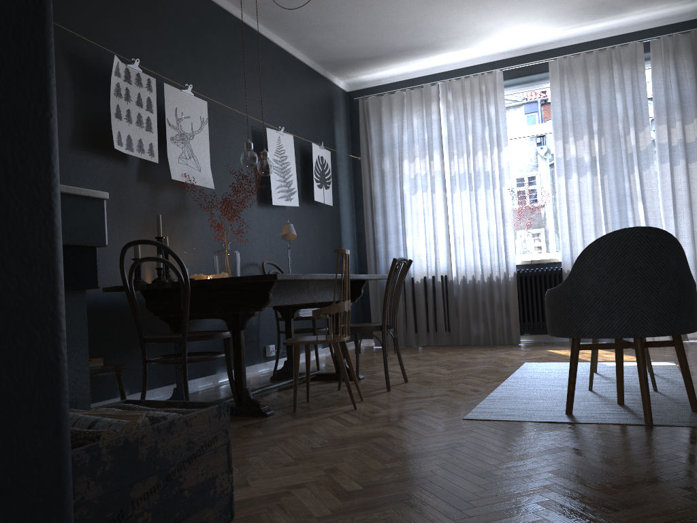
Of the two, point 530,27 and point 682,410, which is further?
point 530,27

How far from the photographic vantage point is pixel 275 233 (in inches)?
210

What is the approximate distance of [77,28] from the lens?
3.47 meters

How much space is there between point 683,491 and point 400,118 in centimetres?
538

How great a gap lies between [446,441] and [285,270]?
3271 millimetres

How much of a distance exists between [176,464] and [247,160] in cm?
255

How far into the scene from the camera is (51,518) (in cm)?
107

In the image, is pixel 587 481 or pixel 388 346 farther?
pixel 388 346

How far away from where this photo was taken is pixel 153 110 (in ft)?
12.7

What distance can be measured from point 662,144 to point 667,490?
463 centimetres

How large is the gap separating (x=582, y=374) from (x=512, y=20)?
11.0ft

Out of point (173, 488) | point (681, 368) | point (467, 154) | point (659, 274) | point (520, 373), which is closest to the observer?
point (173, 488)

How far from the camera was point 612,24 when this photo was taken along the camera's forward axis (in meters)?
5.70

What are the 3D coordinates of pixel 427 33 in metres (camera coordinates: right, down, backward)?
(0.74, -2.23, -5.67)

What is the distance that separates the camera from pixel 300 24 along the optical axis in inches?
210

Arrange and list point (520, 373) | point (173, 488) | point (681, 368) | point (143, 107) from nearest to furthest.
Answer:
1. point (173, 488)
2. point (681, 368)
3. point (143, 107)
4. point (520, 373)

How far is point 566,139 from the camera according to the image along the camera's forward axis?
19.1 feet

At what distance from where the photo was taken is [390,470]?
6.71 feet

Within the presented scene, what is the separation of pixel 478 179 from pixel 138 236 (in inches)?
143

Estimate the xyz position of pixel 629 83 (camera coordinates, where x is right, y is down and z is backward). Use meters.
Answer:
(2.63, -1.76, -5.65)

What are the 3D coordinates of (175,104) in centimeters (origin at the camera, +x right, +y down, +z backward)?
(-117, -112, -407)

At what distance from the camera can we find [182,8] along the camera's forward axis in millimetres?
4354

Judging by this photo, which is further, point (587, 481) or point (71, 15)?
point (71, 15)
